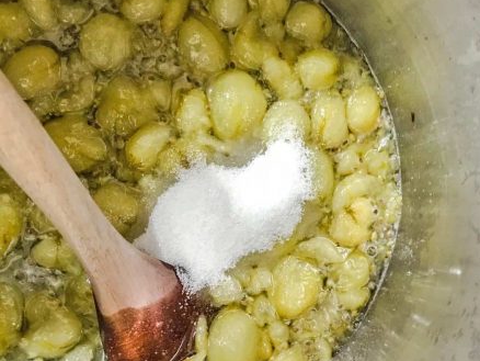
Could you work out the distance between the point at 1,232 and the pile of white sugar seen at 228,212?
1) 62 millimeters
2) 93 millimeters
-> 2) 93 millimeters
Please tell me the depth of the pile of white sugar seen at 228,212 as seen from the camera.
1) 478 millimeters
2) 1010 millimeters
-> 1) 478 millimeters
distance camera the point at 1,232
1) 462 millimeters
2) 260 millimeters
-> 1) 462 millimeters
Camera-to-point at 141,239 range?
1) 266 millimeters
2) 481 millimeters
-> 2) 481 millimeters
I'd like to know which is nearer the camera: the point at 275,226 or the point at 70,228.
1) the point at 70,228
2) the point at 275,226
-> 1) the point at 70,228
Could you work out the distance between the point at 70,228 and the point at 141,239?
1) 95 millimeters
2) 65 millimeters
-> 2) 65 millimeters
